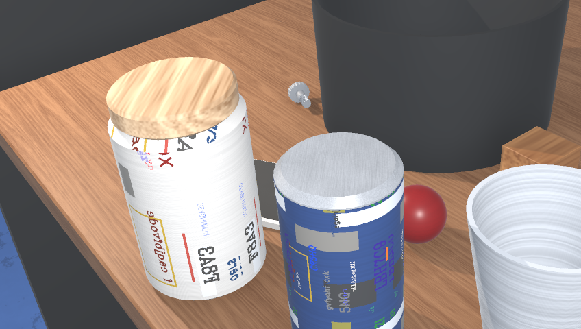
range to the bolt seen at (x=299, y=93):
65.9 cm.
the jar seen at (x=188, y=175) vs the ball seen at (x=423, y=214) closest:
The jar.
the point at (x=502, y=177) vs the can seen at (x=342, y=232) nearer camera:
The can seen at (x=342, y=232).
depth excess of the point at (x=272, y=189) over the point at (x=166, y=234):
11.6 cm.
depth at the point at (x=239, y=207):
43.9 cm.
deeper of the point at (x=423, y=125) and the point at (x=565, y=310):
The point at (x=423, y=125).
